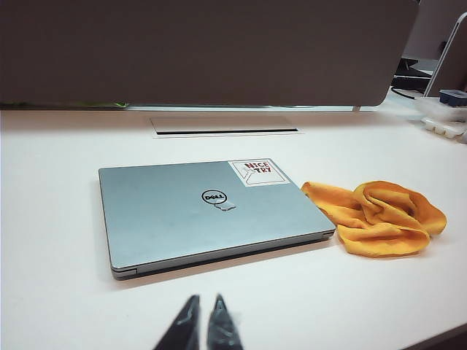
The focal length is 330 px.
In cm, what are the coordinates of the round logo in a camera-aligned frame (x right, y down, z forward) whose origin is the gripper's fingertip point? (-3.2, -0.5, 43.1)
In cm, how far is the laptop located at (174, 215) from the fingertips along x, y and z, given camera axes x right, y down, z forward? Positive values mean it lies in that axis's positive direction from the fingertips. (-8.4, 1.9, 37.6)
